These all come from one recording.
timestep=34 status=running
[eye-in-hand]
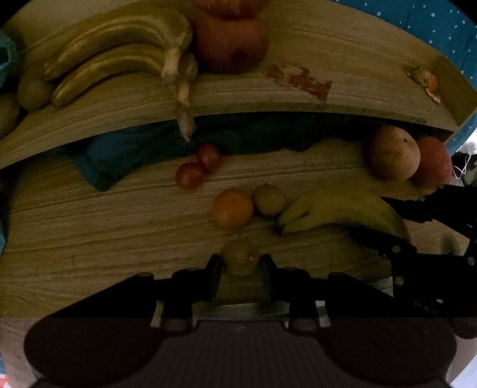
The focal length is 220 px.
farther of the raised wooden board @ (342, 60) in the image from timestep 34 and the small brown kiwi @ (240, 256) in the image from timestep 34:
The raised wooden board.
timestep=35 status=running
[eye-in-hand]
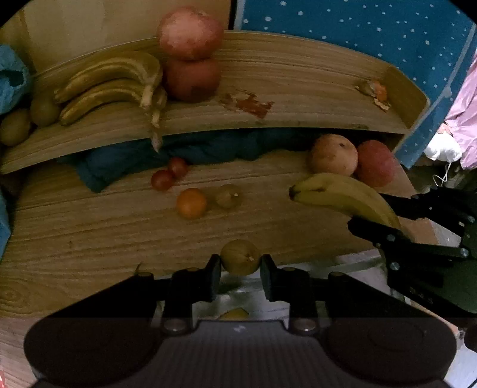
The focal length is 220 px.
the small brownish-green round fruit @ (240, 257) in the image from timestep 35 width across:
0.028 meters.
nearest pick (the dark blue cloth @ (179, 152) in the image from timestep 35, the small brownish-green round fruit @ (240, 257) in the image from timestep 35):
The small brownish-green round fruit.
